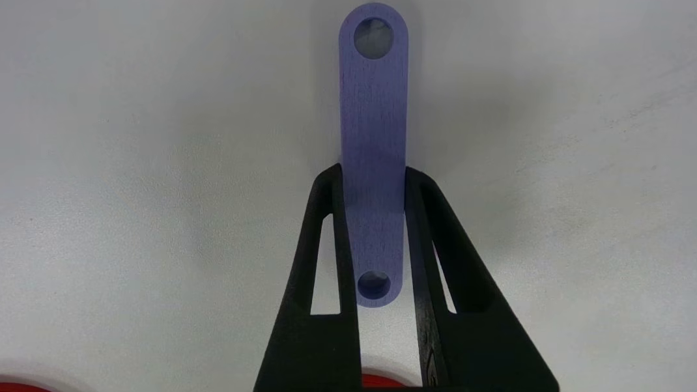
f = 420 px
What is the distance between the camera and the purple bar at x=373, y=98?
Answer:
Approximately 10.5 centimeters.
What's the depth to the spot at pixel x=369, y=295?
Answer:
Approximately 12.2 centimeters.
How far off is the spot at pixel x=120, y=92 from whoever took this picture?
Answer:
The depth is 11.5 centimeters.
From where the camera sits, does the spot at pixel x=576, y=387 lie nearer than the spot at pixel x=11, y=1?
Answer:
no
